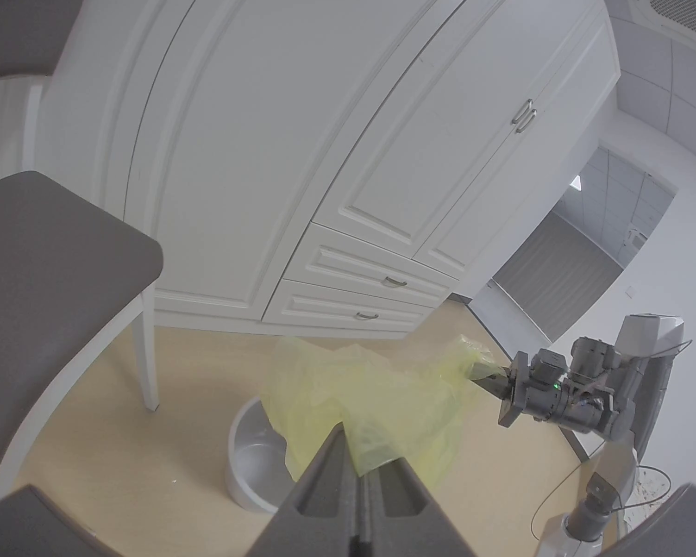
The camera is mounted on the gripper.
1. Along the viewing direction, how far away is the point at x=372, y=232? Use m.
It's 0.671m away.
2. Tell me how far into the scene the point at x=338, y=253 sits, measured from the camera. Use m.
Depth: 0.672m.
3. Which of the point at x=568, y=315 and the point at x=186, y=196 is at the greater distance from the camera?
The point at x=568, y=315 is deeper.
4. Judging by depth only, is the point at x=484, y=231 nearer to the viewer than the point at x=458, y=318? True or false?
true
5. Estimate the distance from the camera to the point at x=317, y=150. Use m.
Looks like 0.468m.
